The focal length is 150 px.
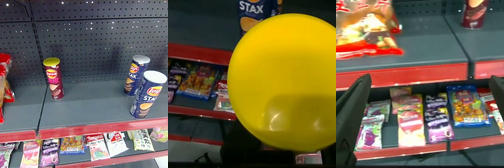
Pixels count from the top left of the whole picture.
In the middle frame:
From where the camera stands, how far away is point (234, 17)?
522 millimetres

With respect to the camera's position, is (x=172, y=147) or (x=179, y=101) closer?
(x=179, y=101)

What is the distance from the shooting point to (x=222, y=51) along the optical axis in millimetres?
427

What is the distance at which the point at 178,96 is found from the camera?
0.818 metres

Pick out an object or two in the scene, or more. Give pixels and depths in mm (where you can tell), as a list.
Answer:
- yellow-lidded can (296, 79)
- blue can (256, 10): 313 mm
- shelf (178, 50): 449 mm

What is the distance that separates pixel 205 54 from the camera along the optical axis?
1.441 feet

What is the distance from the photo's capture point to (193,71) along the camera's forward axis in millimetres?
862

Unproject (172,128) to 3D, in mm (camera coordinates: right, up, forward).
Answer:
(-529, -303, 1143)

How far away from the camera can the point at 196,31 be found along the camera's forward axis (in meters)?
0.475

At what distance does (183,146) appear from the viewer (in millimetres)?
1159

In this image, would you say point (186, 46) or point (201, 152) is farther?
point (201, 152)

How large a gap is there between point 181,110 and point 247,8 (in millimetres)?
651

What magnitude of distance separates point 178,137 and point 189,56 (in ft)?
2.817

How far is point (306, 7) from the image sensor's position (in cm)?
57.4

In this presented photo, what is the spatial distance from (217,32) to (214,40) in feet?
0.135

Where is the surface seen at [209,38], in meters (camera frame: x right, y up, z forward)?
(-0.115, 0.127, 0.454)

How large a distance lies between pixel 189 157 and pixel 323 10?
1191mm

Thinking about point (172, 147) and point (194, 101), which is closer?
point (194, 101)
